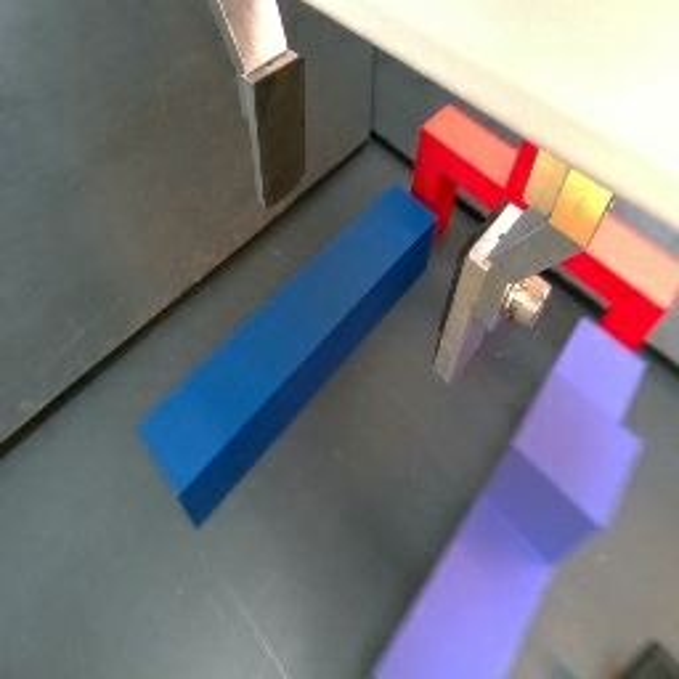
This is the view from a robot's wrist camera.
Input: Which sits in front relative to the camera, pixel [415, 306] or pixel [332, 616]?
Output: Pixel [332, 616].
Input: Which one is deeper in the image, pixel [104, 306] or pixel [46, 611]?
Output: Pixel [104, 306].
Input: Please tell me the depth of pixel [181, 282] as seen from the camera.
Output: About 27.1 centimeters.
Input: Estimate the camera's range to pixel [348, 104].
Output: About 32.8 centimeters.
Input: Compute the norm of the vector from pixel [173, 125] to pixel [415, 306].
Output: About 18.1 centimeters.
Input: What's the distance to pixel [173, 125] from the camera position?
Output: About 26.4 centimeters.
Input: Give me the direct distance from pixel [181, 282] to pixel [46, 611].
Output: About 15.1 centimeters.
